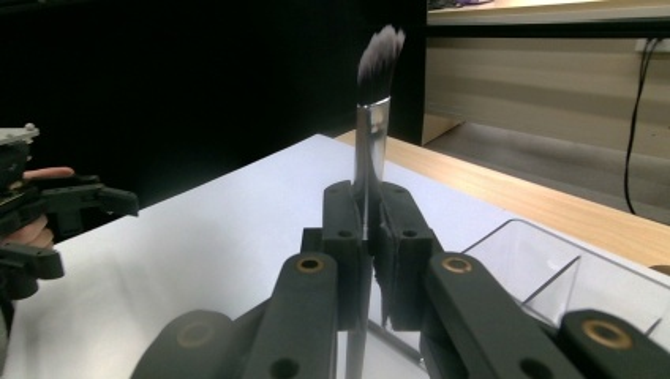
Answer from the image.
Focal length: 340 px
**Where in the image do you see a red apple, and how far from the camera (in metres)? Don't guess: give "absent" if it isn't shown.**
absent

